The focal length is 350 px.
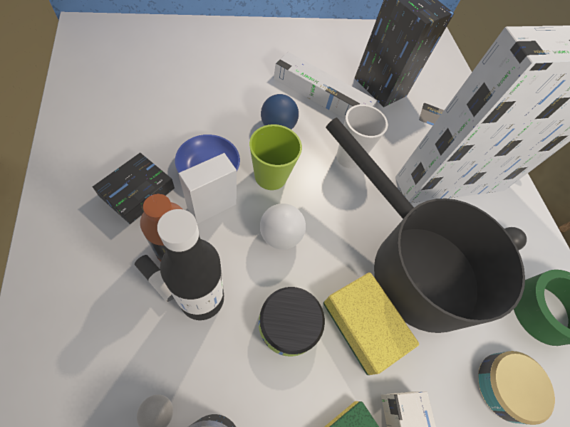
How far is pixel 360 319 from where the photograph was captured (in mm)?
450

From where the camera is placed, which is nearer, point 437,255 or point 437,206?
point 437,206

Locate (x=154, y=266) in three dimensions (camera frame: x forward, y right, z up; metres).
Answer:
(0.469, -0.177, -0.072)

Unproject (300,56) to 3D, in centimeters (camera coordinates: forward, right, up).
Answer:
(73.1, 3.2, 33.1)

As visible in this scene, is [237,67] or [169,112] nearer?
[169,112]

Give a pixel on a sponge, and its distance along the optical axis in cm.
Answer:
(370, 324), 44.8 cm

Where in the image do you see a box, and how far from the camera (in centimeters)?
[400,47], 59.2 centimeters

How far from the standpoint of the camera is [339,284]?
0.51m

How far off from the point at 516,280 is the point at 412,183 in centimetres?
20.2

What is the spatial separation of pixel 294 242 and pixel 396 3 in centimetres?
42.2

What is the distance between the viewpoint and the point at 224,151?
584 millimetres

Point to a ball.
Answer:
(282,226)

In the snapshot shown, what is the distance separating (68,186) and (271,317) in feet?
1.20

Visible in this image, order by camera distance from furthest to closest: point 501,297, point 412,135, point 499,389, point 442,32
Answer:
point 412,135 → point 442,32 → point 501,297 → point 499,389

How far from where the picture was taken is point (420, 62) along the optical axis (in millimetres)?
630

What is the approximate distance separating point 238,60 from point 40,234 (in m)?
0.47

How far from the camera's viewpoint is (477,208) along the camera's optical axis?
0.49 meters

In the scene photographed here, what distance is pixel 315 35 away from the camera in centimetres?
77.0

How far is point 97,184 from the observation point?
0.50 m

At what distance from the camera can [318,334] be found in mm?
439
